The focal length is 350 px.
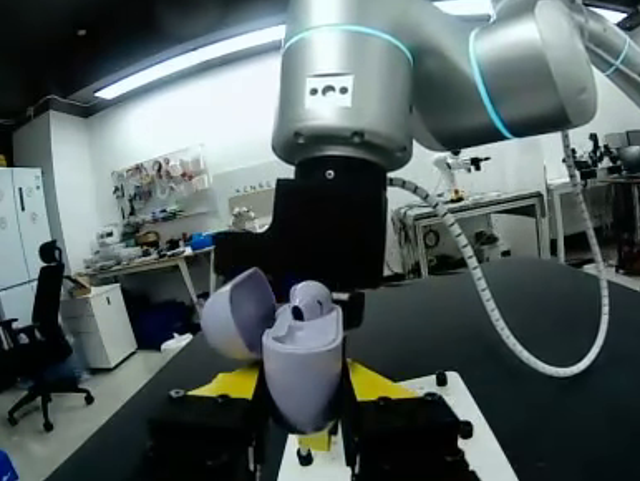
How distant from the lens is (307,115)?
19.6 centimetres

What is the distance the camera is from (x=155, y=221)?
126.99 inches

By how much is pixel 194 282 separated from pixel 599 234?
4238mm

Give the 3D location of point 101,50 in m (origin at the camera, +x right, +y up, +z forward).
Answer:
(-2.231, 1.945, 2.690)

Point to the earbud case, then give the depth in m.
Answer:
[302,370], 0.099 m

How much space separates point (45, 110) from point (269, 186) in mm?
2625

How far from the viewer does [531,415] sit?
0.22 metres

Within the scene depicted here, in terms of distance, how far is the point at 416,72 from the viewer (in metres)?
0.23

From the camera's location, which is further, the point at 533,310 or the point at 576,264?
the point at 576,264

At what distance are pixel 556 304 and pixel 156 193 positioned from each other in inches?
136.37

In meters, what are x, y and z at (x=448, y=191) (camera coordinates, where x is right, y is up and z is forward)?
(1.057, 0.397, 2.724)

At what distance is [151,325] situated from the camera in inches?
102.53

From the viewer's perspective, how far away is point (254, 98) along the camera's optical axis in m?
3.08

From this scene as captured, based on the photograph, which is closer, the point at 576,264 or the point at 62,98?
the point at 576,264

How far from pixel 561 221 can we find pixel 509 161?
0.73 meters

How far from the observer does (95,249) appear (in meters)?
3.14

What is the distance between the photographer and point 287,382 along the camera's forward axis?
0.10 m

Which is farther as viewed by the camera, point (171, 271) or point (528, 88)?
point (171, 271)
